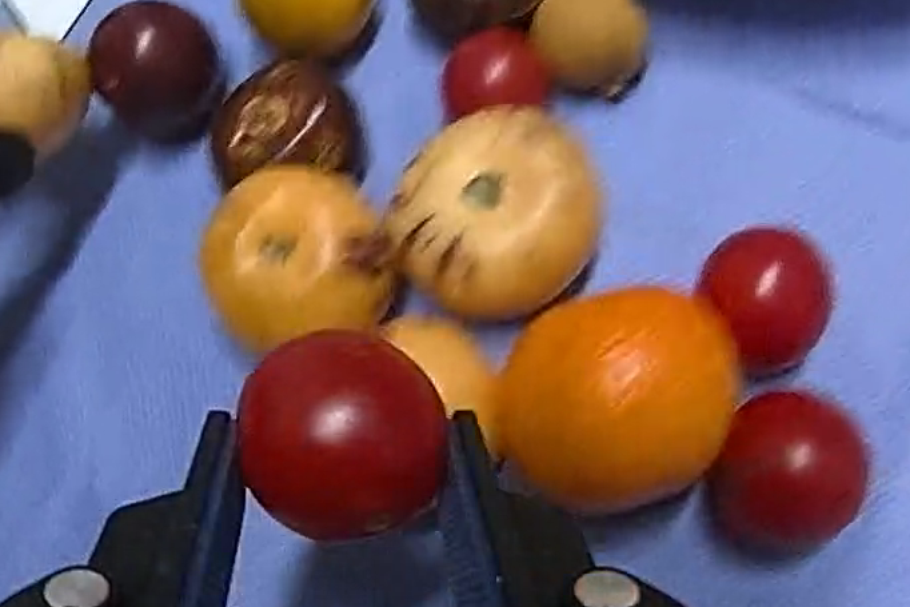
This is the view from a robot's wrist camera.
distance camera to the small red tomato near (x=338, y=419) = 10.7 centimeters
required jaw opening for the small red tomato near (x=338, y=419) = 2.9 centimeters
